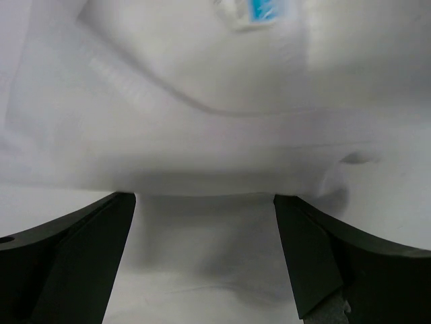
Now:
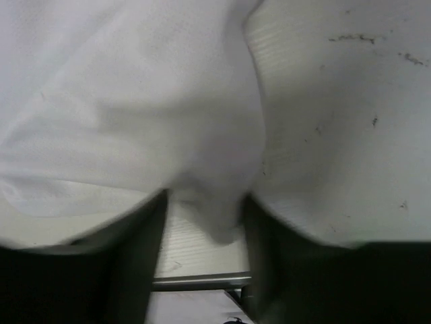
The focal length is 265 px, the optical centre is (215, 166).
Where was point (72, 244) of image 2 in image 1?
on the gripper
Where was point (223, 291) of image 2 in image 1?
out of view
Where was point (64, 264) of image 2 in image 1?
on the gripper
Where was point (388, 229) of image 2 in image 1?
out of view
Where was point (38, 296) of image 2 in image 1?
on the gripper
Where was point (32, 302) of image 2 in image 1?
on the gripper
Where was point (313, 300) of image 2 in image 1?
on the gripper
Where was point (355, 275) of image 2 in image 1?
on the gripper
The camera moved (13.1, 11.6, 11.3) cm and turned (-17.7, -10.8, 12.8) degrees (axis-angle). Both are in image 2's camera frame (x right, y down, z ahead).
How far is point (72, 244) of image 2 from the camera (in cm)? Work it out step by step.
Same point in image 1: it moves with the camera, so can't triangulate
Depth ≈ 7.3 cm
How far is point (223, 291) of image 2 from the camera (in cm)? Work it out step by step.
Same point in image 1: out of view, so can't triangulate
Depth ≈ 22.0 cm
